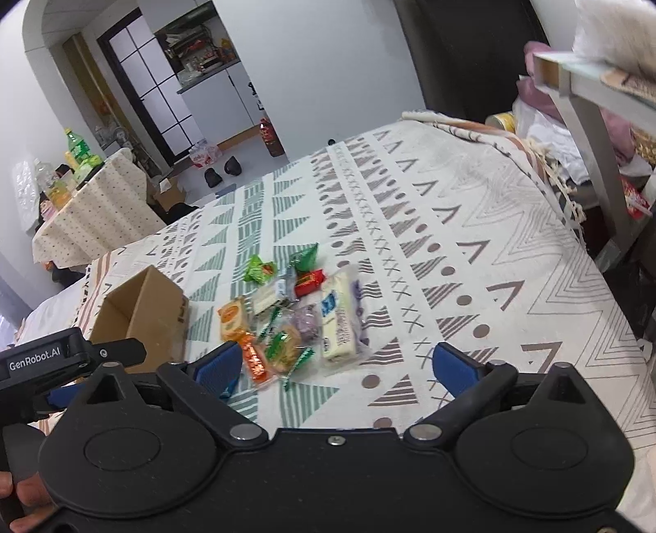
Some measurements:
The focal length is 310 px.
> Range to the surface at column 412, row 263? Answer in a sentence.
The distance from the camera to the surface at column 412, row 263 is 0.371 m.
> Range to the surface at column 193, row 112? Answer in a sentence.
The photo places the surface at column 193, row 112 at a depth of 2.271 m.
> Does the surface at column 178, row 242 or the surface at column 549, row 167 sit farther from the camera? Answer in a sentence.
Of the surface at column 178, row 242 and the surface at column 549, row 167, the more remote from the camera is the surface at column 178, row 242.
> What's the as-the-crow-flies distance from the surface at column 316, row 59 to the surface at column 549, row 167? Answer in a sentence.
The actual distance between the surface at column 316, row 59 and the surface at column 549, row 167 is close to 1.312 m.
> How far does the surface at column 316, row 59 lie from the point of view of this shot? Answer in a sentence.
Seen from the camera, the surface at column 316, row 59 lies at a depth of 1.258 m.
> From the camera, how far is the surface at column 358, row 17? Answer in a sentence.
The scene depth at the surface at column 358, row 17 is 1.114 m.
